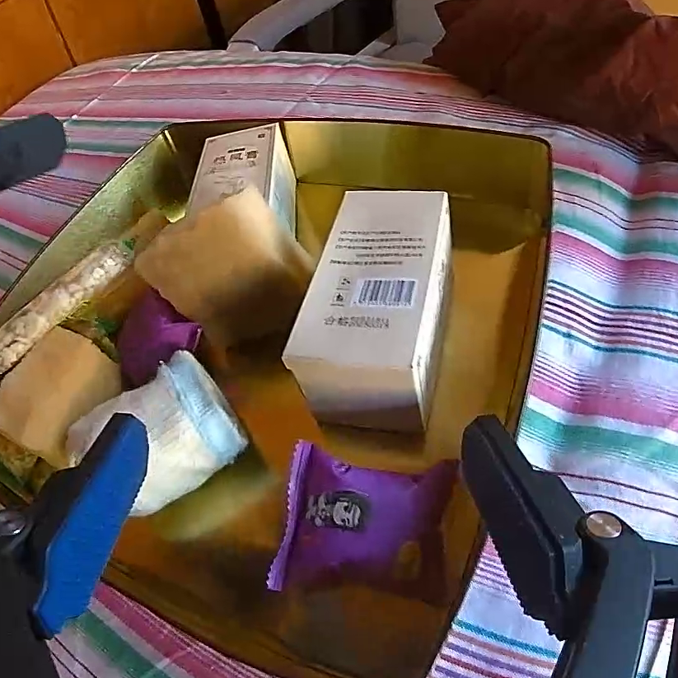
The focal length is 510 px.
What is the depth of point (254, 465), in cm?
22.2
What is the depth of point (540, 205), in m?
0.27
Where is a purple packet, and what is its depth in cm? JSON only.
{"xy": [357, 526], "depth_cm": 15.6}
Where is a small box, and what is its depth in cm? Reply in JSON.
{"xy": [362, 351], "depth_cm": 17.7}
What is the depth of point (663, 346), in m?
0.20
